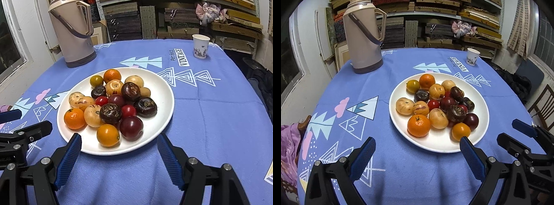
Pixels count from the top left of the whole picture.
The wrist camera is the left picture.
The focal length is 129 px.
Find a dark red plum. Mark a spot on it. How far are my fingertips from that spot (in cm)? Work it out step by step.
Where the fingertips would meet: at (120, 138), depth ≈ 12.9 cm
Dark red plum: at (131, 127), depth ≈ 20.3 cm
Ahead = object depth - fingertip depth = 20.3 - 12.9 = 7.4 cm
Right of the fingertips ≈ 1.9 cm
Down from the fingertips ≈ 0.4 cm
Distance = √(ahead² + right² + down²) = √(7.4² + 1.9² + 0.4²) = 7.7 cm
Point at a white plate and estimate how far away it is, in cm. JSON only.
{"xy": [165, 98], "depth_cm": 26.1}
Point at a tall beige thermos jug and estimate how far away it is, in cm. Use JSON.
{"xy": [74, 29], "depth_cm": 44.4}
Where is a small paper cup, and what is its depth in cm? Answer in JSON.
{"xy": [200, 46], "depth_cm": 37.0}
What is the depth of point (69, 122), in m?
0.240
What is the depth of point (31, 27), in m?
1.054
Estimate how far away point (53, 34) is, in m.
1.359
